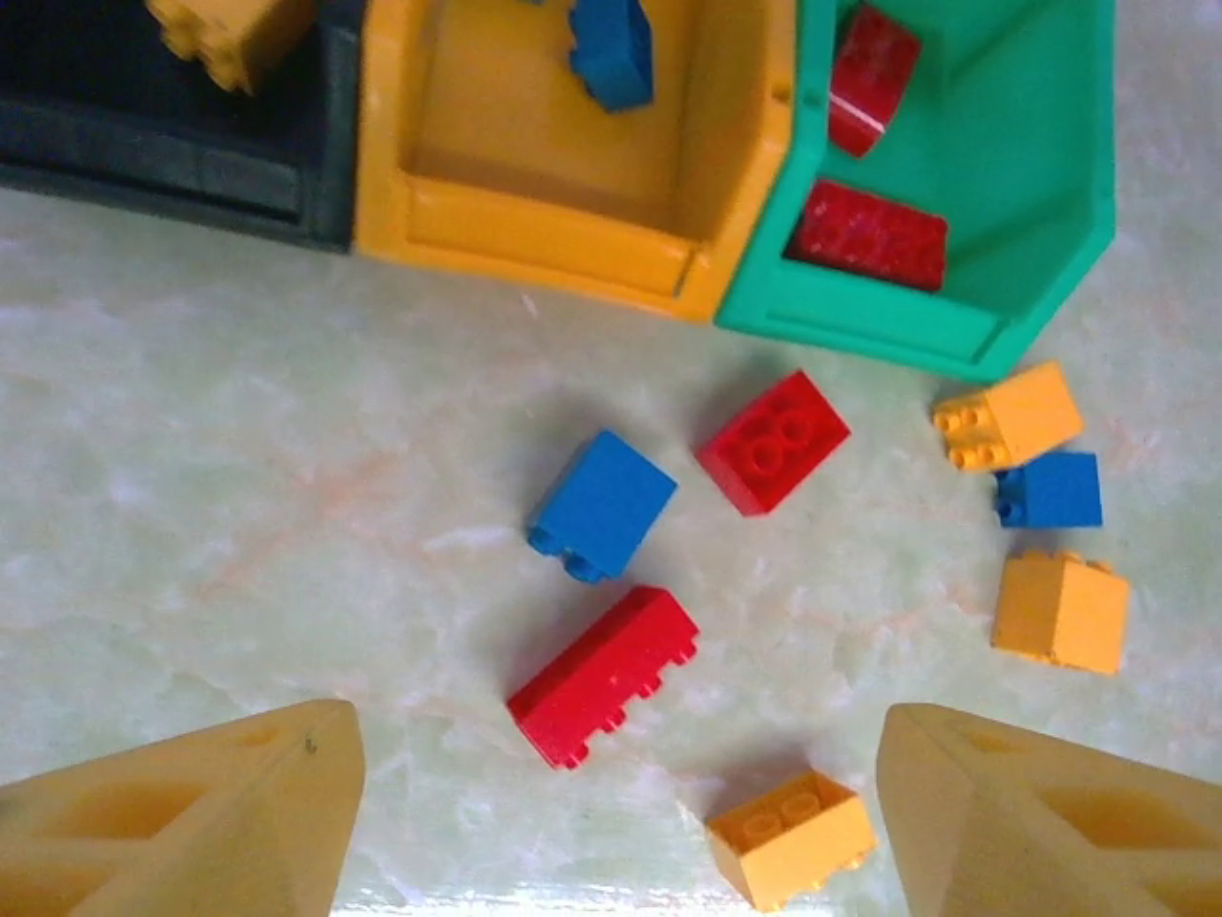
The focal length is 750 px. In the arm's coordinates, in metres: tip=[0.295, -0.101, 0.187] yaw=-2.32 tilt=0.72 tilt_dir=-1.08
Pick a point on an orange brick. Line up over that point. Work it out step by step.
Orange brick: pixel (789, 835)
Spot straight below the gripper: (483, 620)
Error right in the picture ≈ 0.100 m
Error up in the picture ≈ -0.068 m
Picture right, in the arm's axes = (cos(yaw), sin(yaw)) = (cos(-2.32), sin(-2.32)) = (-0.681, -0.732)
Picture up, in the arm's axes = (-sin(yaw), cos(yaw)) = (0.732, -0.681)
Move = error right × picture right + error up × picture up = 0.100 × (-0.681, -0.732) + (-0.068) × (0.732, -0.681) = (-0.118, -0.027) m
Target = tip + move = (0.295, -0.101) + (-0.118, -0.027) = (0.177, -0.128) m
Distance to move = √((-0.118)² + (-0.027)²) = 0.121 m
Lined up before the move (within 0.02 m)? 0.121 ≥ 0.02, so no
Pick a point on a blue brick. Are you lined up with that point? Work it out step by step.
Blue brick: pixel (604, 503)
Spot straight below the gripper: (483, 620)
Error right in the picture ≈ 0.033 m
Error up in the picture ≈ 0.039 m
Picture right, in the arm's axes = (cos(yaw), sin(yaw)) = (cos(-2.32), sin(-2.32)) = (-0.681, -0.732)
Picture up, in the arm's axes = (-sin(yaw), cos(yaw)) = (0.732, -0.681)
Move = error right × picture right + error up × picture up = 0.033 × (-0.681, -0.732) + 0.039 × (0.732, -0.681) = (0.006, -0.051) m
Target = tip + move = (0.295, -0.101) + (0.006, -0.051) = (0.301, -0.152) m
Distance to move = √(0.006² + (-0.051)²) = 0.051 m
Lined up (within 0.02 m)? 0.051 ≥ 0.02, so no
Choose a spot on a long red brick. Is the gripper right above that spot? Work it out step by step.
Long red brick: pixel (604, 675)
Spot straight below the gripper: (483, 620)
Error right in the picture ≈ 0.035 m
Error up in the picture ≈ -0.015 m
Picture right, in the arm's axes = (cos(yaw), sin(yaw)) = (cos(-2.32), sin(-2.32)) = (-0.681, -0.732)
Picture up, in the arm's axes = (-sin(yaw), cos(yaw)) = (0.732, -0.681)
Move = error right × picture right + error up × picture up = 0.035 × (-0.681, -0.732) + (-0.015) × (0.732, -0.681) = (-0.035, -0.015) m
Target = tip + move = (0.295, -0.101) + (-0.035, -0.015) = (0.260, -0.116) m
Distance to move = √((-0.035)² + (-0.015)²) = 0.038 m
Lined up (within 0.02 m)? 0.038 ≥ 0.02, so no
